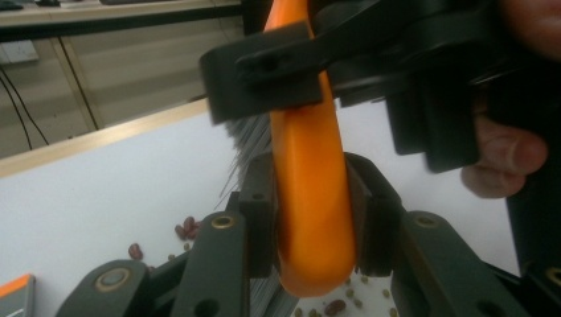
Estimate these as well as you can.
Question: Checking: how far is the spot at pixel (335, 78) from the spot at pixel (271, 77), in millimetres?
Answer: ~21 mm

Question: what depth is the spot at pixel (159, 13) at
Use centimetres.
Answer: ~102.8 cm

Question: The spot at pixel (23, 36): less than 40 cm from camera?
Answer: no

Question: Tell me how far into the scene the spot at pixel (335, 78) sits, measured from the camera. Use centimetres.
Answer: ~9.6 cm

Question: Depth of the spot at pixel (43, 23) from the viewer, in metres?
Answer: ~0.824 m

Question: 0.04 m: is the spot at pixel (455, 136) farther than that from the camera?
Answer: yes

